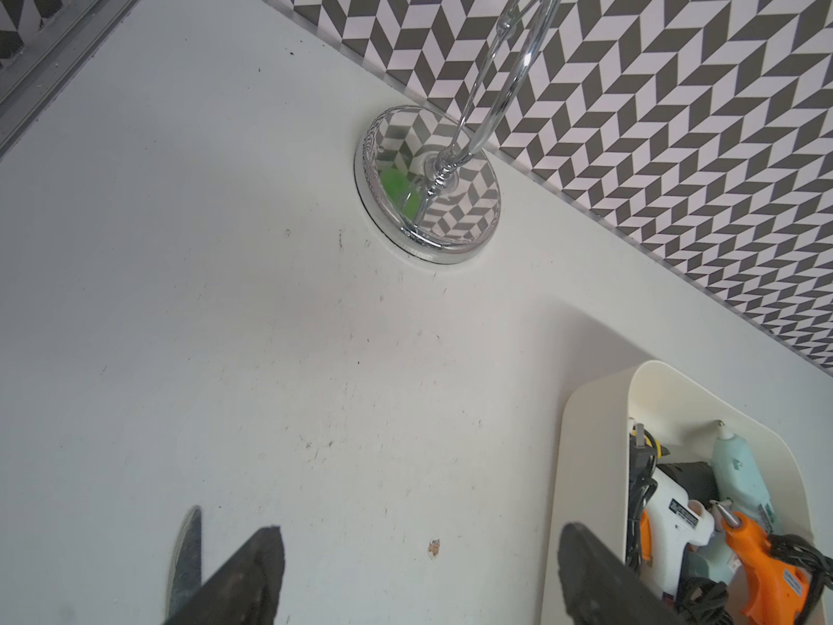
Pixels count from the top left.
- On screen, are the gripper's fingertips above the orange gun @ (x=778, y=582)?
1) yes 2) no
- 1
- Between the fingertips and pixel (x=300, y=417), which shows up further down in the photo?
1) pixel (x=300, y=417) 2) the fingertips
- 2
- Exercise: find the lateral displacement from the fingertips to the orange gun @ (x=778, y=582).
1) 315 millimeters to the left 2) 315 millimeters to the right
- 2
